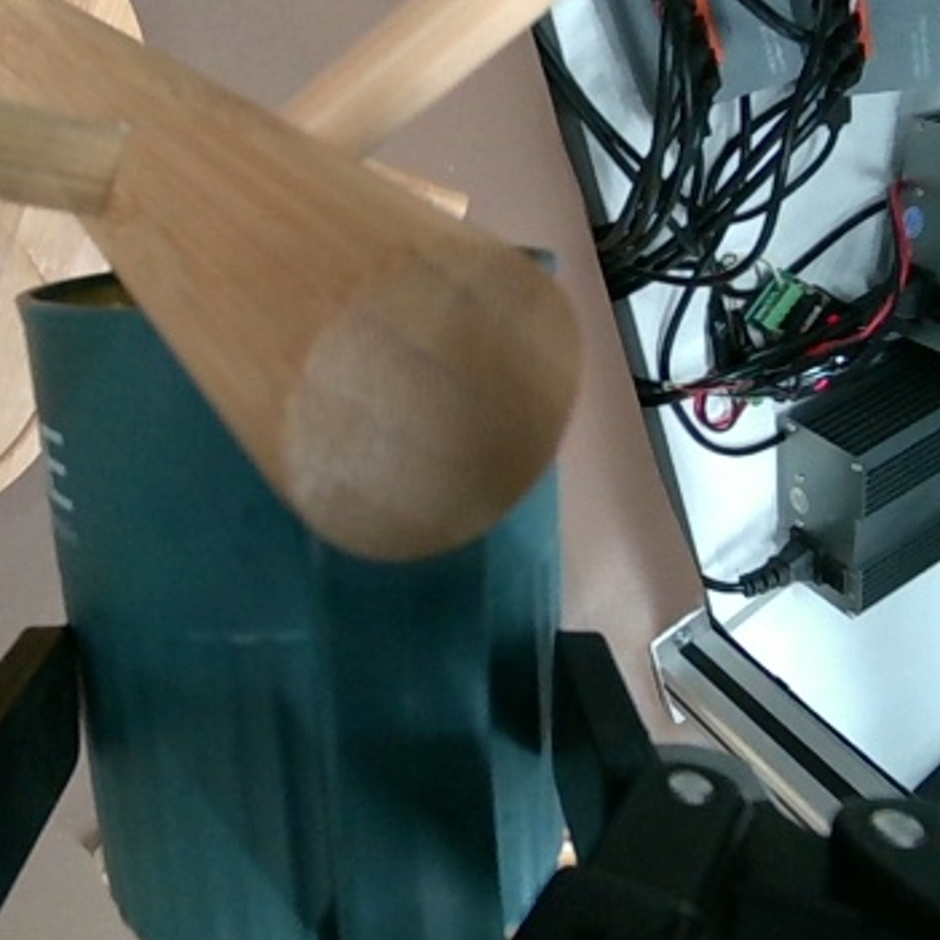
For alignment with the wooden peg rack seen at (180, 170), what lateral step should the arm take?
That's 1.0 centimeters left.
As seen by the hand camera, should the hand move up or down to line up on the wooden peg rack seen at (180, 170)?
Should be up.
